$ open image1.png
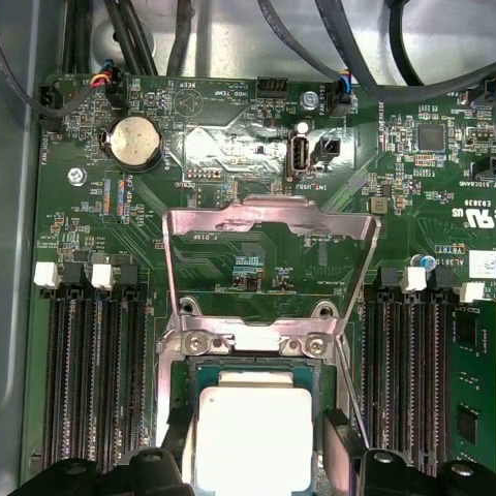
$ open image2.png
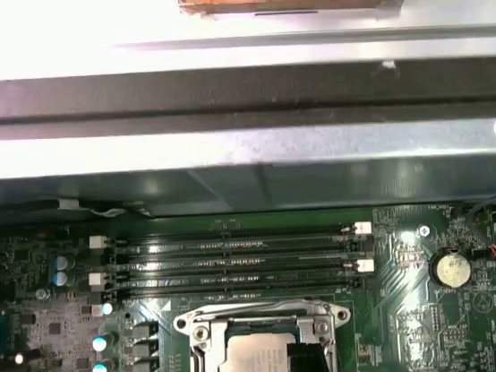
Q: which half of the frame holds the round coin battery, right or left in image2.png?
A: right
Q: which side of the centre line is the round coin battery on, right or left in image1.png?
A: left
